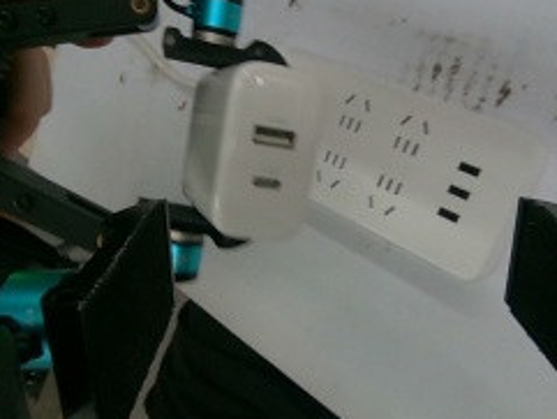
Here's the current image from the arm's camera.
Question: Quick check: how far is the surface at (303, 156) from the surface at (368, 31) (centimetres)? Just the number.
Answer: 23.8

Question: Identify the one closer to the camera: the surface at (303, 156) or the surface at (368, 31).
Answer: surface at (303, 156)

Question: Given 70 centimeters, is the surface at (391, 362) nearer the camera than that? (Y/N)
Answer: Y

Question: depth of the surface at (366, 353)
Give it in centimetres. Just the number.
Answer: 33.9

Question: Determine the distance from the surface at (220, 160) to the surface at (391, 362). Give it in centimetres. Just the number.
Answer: 23.3

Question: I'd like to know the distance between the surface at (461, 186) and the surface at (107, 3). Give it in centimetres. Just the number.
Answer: 20.8

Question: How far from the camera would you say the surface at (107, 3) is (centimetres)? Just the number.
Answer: 14.9

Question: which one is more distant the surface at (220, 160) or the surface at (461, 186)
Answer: surface at (461, 186)

